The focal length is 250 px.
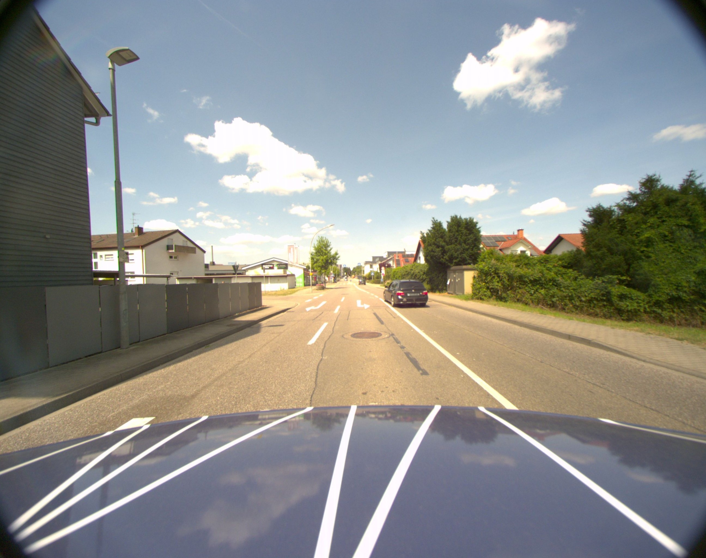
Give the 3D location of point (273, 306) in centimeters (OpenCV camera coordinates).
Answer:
(-530, 161, 1636)

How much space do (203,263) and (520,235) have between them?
184ft

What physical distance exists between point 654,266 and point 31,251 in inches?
956

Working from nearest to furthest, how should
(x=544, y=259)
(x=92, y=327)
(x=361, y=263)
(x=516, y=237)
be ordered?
(x=92, y=327)
(x=544, y=259)
(x=516, y=237)
(x=361, y=263)

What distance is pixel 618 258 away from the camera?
13141mm

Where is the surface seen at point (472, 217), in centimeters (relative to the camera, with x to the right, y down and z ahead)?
(922, -498, 1935)

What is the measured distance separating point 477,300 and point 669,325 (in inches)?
340

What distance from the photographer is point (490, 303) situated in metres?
13.6

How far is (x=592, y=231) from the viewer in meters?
15.0

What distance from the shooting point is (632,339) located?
229 inches

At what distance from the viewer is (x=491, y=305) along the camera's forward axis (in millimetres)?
12680

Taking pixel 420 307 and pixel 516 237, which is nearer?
pixel 420 307

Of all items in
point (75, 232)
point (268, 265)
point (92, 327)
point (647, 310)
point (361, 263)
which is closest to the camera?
point (92, 327)

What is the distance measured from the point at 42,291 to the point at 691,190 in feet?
88.2

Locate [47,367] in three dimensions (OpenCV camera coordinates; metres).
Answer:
(-5.39, 1.51, 4.36)

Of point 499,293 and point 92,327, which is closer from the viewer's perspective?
point 92,327

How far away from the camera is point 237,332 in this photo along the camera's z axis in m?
8.21

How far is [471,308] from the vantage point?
12.2 metres

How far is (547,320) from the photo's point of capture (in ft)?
27.9

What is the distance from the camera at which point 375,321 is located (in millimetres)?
9655

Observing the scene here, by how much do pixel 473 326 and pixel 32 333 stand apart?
34.1 feet

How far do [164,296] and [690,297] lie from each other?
72.0 ft

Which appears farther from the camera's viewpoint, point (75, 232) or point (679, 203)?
point (679, 203)
